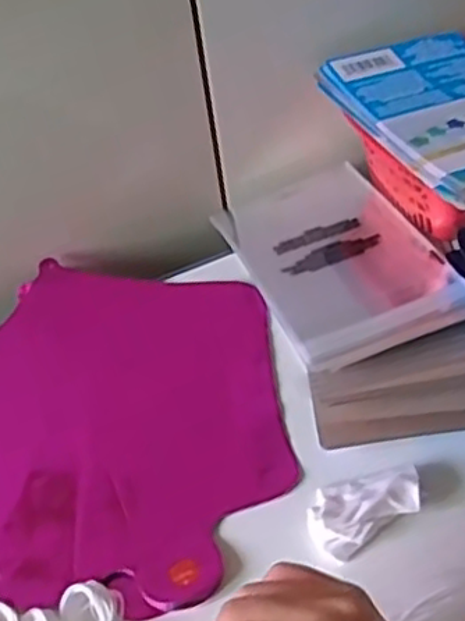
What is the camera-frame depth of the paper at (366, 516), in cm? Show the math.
Opposite edges: (308, 532), (420, 495)
Actual size parallel to the image plane ≈ 6.0 cm
Apparent size = √((420 - 308)² + (532 - 495)²) = 118 px
Focal length ≈ 810 px
Distance = focal length × actual size / apparent size = 810 × 6.0 / 118 = 41.2 cm
